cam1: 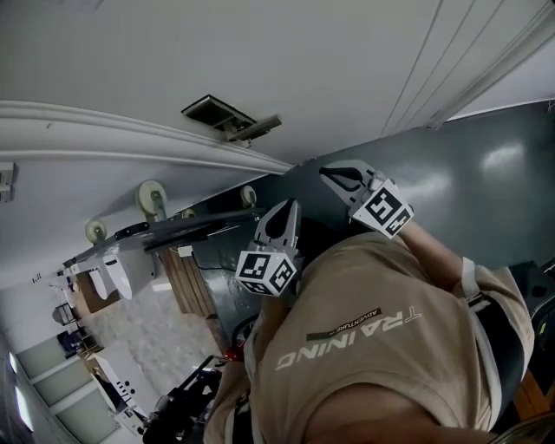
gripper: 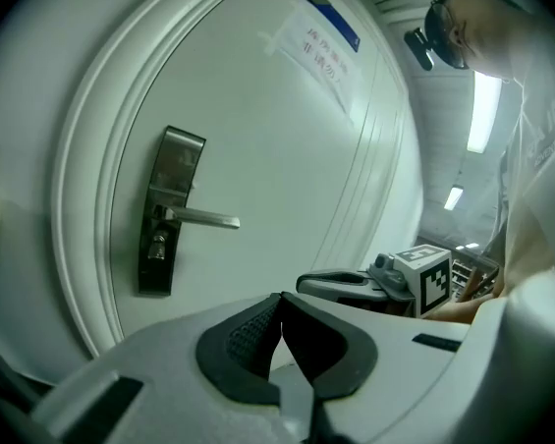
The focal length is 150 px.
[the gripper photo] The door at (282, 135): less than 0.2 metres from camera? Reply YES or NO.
NO

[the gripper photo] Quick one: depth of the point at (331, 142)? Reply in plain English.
The point at (331, 142) lies at roughly 0.391 metres from the camera.

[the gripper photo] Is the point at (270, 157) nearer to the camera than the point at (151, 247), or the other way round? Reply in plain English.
For the point at (151, 247) versus the point at (270, 157), closer to the camera is the point at (151, 247).

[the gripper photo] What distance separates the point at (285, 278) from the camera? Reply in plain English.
The distance from the camera to the point at (285, 278) is 0.461 metres.

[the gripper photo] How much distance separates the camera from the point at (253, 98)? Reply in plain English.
The depth of the point at (253, 98) is 0.242 metres.

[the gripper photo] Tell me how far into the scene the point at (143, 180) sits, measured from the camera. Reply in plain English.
Judging by eye, the point at (143, 180) is 0.190 metres from the camera.

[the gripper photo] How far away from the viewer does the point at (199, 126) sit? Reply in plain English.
From the lens, the point at (199, 126) is about 0.213 metres away.

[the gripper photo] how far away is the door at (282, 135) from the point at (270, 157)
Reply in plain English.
The straight-line distance between the point at (270, 157) and the door at (282, 135) is 0.058 metres.

